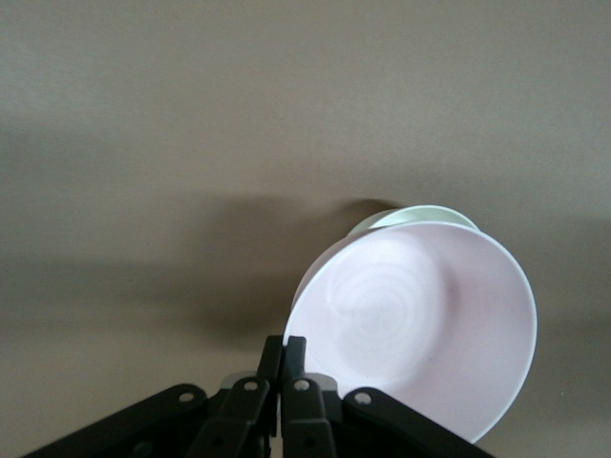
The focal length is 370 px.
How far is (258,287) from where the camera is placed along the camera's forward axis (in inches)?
10.66

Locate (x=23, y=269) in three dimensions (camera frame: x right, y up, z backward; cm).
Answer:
(-18.4, -2.4, -23.7)

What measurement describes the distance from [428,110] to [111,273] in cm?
24.9

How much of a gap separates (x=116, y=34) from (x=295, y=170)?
0.442 feet

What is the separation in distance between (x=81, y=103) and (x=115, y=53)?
36mm

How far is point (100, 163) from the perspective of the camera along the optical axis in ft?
0.762

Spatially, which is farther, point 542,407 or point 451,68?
point 542,407

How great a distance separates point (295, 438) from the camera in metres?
0.087

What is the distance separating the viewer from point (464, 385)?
0.183m

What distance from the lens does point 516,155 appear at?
287mm

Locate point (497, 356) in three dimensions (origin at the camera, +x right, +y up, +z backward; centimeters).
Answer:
(9.1, -5.9, -17.6)

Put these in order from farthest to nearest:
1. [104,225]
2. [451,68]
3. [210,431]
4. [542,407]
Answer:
[542,407]
[451,68]
[104,225]
[210,431]

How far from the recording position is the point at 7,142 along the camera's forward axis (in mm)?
220

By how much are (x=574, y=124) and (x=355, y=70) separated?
186mm

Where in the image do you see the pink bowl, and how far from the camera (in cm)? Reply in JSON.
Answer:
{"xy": [420, 329], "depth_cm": 20.1}

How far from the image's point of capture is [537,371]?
33.6 centimetres

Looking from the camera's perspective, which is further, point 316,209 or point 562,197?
point 562,197

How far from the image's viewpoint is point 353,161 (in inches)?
10.40
